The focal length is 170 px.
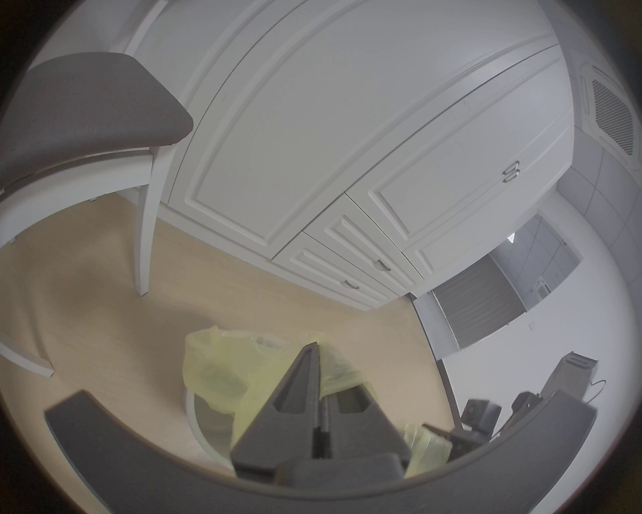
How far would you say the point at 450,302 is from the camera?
508.1cm

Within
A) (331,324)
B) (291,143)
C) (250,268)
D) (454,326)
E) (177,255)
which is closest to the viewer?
(291,143)

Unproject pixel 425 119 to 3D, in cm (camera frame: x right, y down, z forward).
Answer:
(26.6, -35.1, 32.3)

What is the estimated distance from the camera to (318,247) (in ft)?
2.041

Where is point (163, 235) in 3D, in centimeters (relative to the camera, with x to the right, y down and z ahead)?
(-50.5, -7.3, 43.6)

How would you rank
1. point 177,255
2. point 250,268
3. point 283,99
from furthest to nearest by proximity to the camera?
point 250,268, point 177,255, point 283,99

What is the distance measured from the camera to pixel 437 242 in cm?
68.0

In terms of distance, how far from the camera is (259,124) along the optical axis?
1.031ft

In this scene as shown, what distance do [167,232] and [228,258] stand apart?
234 millimetres

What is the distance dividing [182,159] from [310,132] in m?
0.332

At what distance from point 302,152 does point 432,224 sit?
1.783ft

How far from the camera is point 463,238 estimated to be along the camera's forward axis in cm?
68.2

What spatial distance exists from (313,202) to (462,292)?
22.142ft

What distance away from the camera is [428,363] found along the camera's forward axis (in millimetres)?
1526

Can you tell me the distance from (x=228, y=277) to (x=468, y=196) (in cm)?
93.0

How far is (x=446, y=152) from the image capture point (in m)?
0.389

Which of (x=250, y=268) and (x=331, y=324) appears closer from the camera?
(x=250, y=268)

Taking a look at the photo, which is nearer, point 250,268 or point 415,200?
point 415,200

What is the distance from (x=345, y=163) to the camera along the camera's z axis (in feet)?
1.340

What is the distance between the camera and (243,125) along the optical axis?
12.20 inches

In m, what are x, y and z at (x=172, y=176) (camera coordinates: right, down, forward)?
(-0.402, -0.220, 0.353)

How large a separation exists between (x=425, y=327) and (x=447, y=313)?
13.765ft

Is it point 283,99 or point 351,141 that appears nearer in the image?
point 283,99
